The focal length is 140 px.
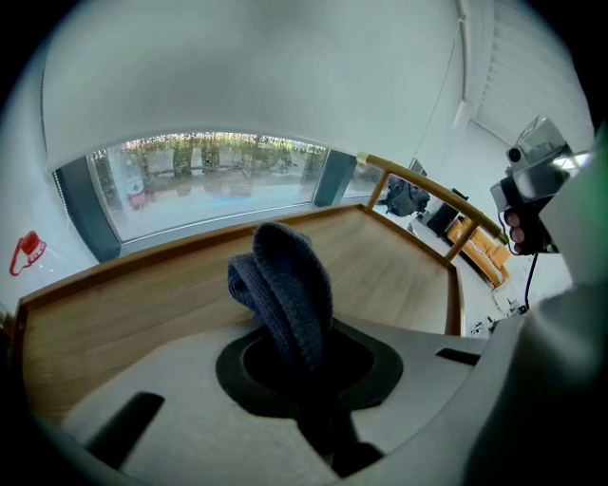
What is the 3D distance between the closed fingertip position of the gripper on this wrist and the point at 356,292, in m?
0.069

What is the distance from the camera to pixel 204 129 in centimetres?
19.5

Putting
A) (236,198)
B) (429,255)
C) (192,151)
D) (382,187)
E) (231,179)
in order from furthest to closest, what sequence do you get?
(236,198)
(231,179)
(192,151)
(382,187)
(429,255)

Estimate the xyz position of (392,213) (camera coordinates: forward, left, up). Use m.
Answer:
(1.242, -0.857, 0.261)

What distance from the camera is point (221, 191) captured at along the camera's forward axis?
20.35 inches

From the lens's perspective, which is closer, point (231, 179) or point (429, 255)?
point (429, 255)

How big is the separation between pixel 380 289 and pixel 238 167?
1.957ft

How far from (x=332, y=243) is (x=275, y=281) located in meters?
0.151

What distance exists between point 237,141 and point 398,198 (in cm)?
134.1

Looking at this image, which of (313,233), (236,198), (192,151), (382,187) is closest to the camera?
(313,233)

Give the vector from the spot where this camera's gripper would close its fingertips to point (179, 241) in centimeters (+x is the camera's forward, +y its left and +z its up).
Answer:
(1.4, 14.0, 5.2)

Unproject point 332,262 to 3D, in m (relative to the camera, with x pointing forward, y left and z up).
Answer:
(0.184, -0.037, -0.029)

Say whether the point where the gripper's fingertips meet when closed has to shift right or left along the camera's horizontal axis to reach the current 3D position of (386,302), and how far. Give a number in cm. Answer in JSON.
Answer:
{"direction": "right", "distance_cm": 9.1}

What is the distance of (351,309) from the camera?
0.135m

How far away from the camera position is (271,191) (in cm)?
65.2

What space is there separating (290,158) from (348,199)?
2.047 ft

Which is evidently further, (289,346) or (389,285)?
(389,285)

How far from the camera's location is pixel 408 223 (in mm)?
1073

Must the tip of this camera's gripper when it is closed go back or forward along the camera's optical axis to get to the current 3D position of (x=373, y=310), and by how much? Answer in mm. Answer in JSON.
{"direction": "forward", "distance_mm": 29}

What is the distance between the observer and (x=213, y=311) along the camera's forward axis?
10.1 centimetres

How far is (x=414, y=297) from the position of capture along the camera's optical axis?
163mm

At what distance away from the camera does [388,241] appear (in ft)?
0.873

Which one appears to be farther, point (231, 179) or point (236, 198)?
point (236, 198)

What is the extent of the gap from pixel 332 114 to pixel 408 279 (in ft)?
1.462

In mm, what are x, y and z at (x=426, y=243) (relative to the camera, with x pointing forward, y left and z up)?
(272, -281, -8)

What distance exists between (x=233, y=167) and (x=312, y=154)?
14.45 inches

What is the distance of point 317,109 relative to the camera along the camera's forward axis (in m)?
0.294
